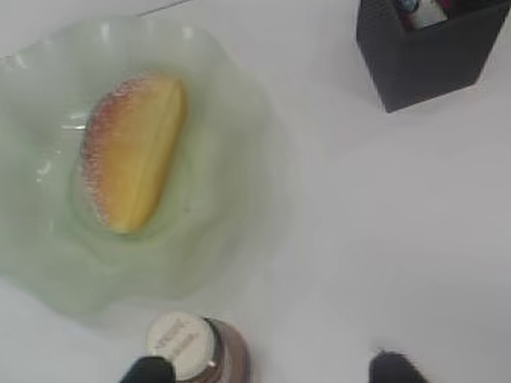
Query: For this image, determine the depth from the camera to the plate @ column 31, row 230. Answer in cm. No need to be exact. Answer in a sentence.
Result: The distance between the lens and the plate @ column 31, row 230 is 52 centimeters.
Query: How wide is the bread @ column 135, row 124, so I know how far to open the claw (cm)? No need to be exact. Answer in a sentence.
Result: To grasp the bread @ column 135, row 124, the gripper must open about 6 centimeters.
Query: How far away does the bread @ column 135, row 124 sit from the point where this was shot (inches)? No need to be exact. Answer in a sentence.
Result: From the lens, the bread @ column 135, row 124 is about 20 inches away.
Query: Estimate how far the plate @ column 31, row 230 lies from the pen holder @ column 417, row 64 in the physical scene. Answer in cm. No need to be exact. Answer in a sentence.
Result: The vector from the pen holder @ column 417, row 64 to the plate @ column 31, row 230 has a length of 29 centimeters.
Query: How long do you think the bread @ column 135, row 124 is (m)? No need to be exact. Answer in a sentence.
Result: The estimated length of the bread @ column 135, row 124 is 0.11 meters.
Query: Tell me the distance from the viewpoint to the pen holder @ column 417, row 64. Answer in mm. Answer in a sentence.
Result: From where the picture was taken, the pen holder @ column 417, row 64 is about 497 millimeters away.
